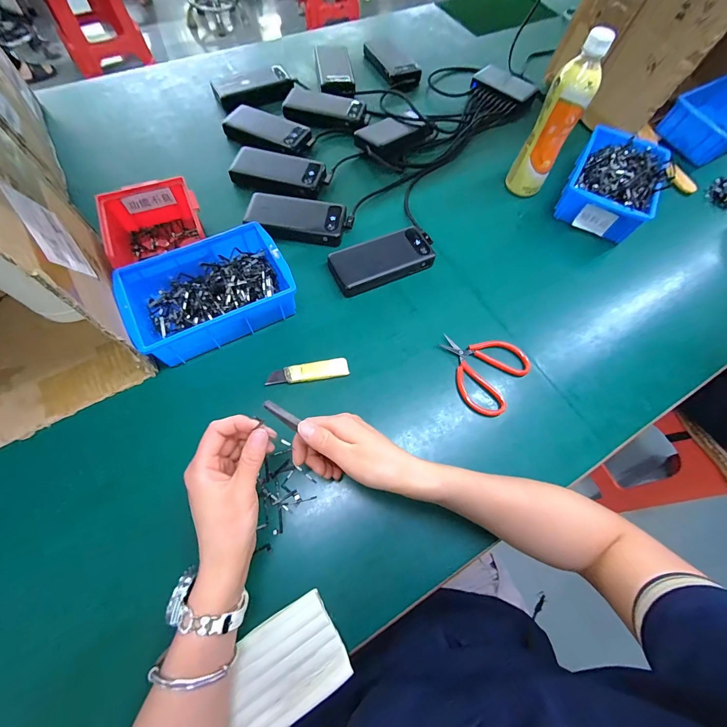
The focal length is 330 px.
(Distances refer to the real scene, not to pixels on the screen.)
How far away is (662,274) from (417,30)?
88.2cm

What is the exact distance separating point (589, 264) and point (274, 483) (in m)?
0.645

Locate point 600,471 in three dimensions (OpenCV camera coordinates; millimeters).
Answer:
(735, 335, 1029)

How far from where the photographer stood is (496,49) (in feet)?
2.559

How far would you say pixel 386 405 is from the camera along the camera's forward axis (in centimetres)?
43.1

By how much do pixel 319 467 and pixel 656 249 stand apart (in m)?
0.676

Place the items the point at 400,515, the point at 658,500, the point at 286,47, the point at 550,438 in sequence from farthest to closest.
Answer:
the point at 658,500
the point at 286,47
the point at 550,438
the point at 400,515

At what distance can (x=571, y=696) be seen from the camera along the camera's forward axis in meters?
0.214

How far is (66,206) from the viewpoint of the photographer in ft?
1.364

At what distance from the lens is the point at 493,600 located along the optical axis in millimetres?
447

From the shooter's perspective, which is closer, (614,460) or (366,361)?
(366,361)

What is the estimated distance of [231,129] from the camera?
0.625 m

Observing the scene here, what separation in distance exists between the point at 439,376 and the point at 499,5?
1.291 meters

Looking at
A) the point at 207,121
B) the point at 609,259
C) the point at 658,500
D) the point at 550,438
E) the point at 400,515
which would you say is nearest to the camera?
the point at 400,515

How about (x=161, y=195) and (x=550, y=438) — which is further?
(x=161, y=195)

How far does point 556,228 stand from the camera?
604 millimetres

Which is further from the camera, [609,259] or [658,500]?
[658,500]

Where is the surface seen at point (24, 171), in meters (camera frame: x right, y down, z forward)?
(-0.357, -0.202, 0.349)

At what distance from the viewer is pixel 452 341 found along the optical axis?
473mm

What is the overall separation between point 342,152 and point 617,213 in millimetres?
485

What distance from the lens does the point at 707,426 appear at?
73.3cm

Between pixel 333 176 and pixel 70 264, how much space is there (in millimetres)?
426

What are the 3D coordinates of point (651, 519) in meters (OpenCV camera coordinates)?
(1.422, 0.772, 1.640)
